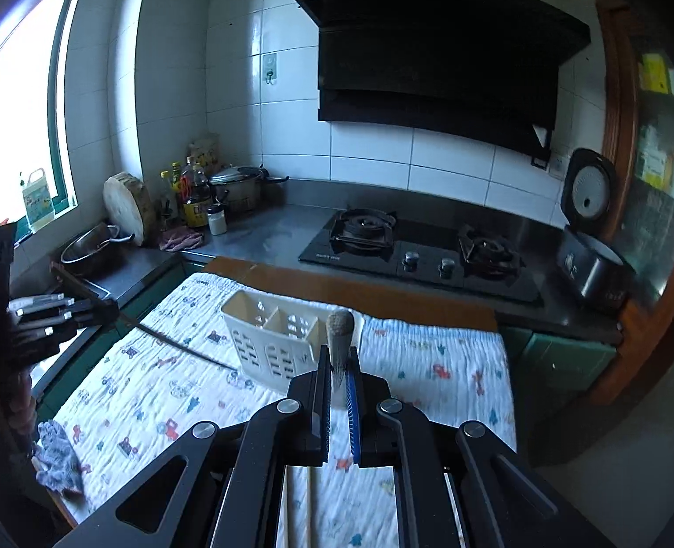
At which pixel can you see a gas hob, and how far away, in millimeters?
(423, 256), 822 millimeters

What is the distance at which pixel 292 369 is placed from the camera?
13.72 inches

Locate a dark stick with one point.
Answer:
(177, 344)

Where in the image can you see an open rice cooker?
(594, 260)

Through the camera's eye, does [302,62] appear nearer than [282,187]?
Yes

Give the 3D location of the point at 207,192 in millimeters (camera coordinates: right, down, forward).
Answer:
(-504, -324, 941)

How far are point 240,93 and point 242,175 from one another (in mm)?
440

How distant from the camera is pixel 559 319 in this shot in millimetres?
573

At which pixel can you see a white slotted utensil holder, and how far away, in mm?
(274,339), 323 mm

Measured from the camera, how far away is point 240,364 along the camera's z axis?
1.440 feet

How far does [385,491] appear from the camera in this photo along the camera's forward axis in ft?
0.855

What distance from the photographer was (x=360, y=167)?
1.053m

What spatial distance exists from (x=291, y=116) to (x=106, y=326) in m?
1.099

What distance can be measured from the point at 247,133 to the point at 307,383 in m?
1.283

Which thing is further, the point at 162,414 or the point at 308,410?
the point at 162,414

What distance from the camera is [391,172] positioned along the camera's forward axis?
102.6cm

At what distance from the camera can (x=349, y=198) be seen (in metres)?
1.106

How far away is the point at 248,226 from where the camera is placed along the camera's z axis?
983mm

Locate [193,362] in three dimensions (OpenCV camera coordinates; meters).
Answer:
(-0.266, 0.162, 0.432)

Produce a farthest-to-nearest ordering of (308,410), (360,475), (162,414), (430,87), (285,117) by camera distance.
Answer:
(285,117), (430,87), (162,414), (360,475), (308,410)

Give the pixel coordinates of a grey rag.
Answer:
[58, 462]

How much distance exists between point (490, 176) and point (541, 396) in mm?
839

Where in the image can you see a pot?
(234, 190)
